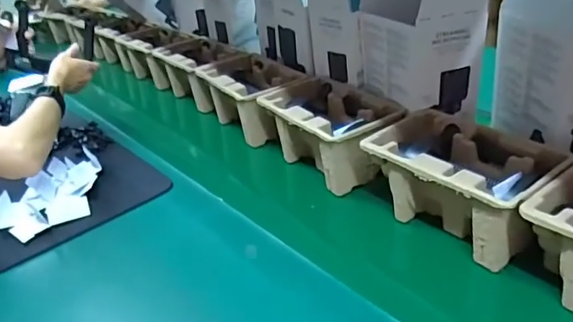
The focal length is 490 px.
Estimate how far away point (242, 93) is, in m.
0.94
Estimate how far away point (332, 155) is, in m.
0.78
